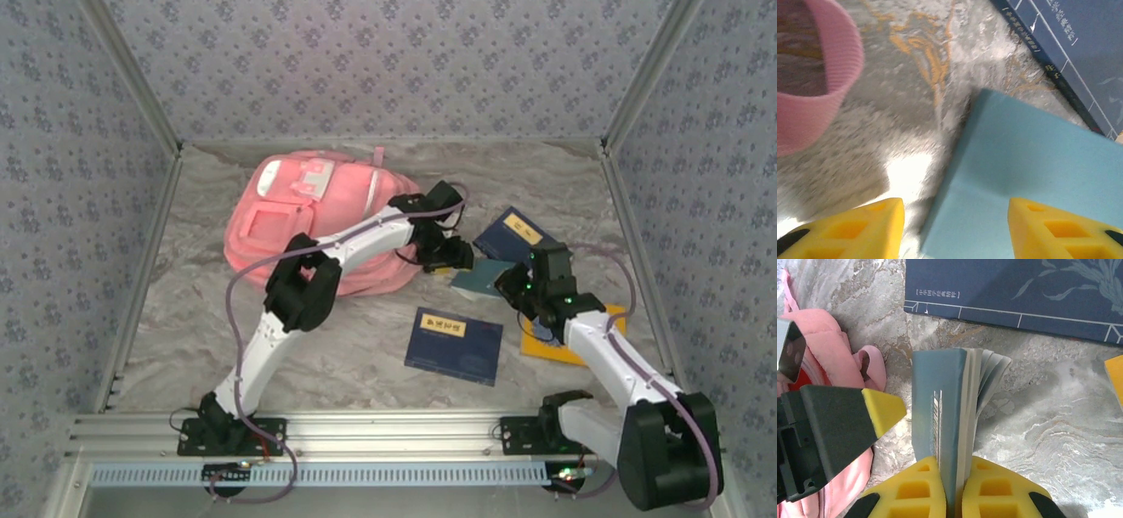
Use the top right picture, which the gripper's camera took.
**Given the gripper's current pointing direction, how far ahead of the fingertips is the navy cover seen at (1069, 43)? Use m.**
0.057 meters forward.

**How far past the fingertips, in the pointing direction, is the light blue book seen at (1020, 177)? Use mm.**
About 15 millimeters along the axis.

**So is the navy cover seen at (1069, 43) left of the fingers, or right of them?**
Easy: right.

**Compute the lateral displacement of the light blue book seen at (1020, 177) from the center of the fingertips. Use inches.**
Should be 1.3 inches to the right.

